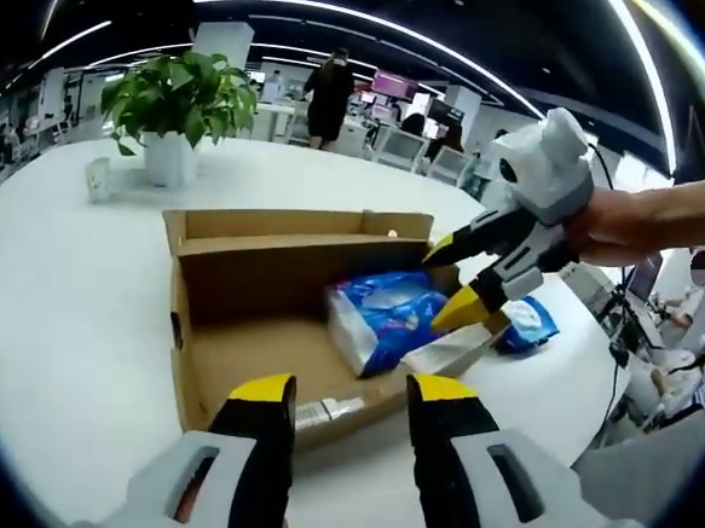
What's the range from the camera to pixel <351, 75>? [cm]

Roughly 221.7 centimetres

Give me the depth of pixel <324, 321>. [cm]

Roughly 28.2 centimetres

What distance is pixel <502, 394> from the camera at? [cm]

Roughly 25.2 centimetres

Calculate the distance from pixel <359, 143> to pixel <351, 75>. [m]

Roughly 0.923 metres

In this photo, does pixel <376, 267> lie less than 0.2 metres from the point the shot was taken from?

No

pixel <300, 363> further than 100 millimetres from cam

Yes

